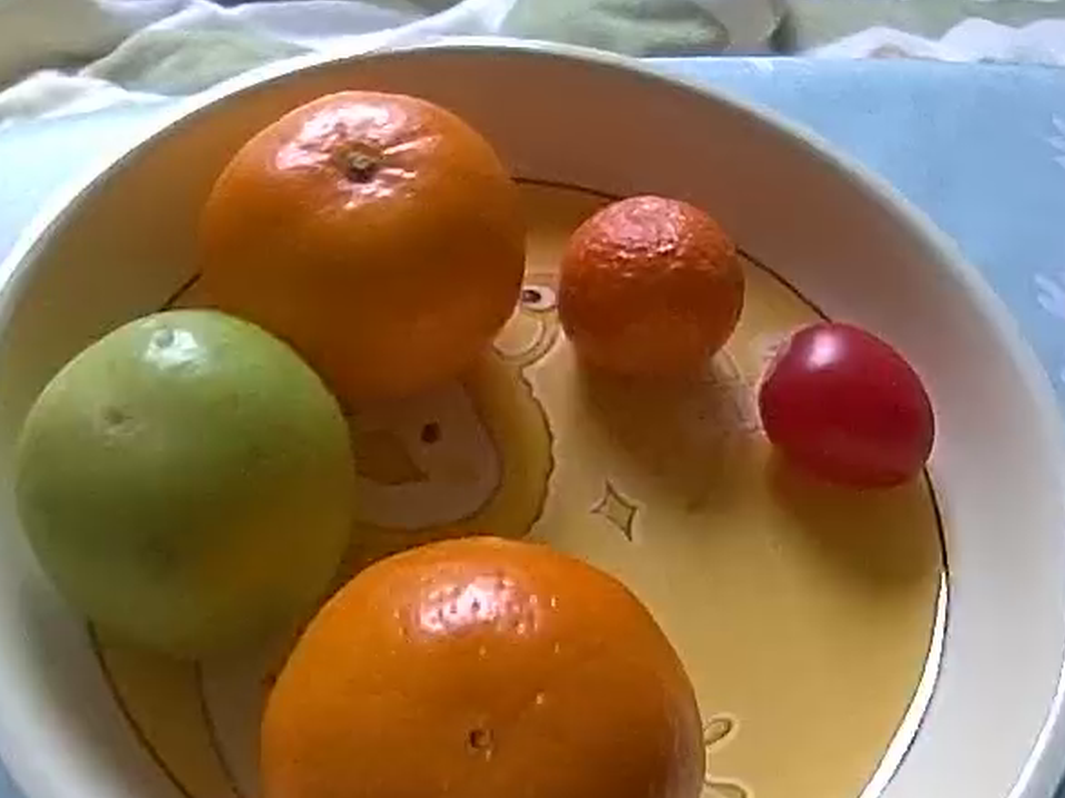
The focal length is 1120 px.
Would the green fruit located at (185, 483) go between two walls 2.1 cm apart?
Answer: Nope
Which of the large orange located at (479, 755) and the red cherry tomato located at (848, 405) is at the greater distance from the camera?
Answer: The red cherry tomato
Could you estimate how far the cream bowl located at (1047, 691) is from the camera (cm)?
Answer: 16.2 cm
Please report the distance between the lens and the green fruit located at (185, 483). Measure in cm.
Answer: 14.8 cm
Depth of the small mandarin located at (652, 283) from the viewer (cm)?
Answer: 19.6 cm
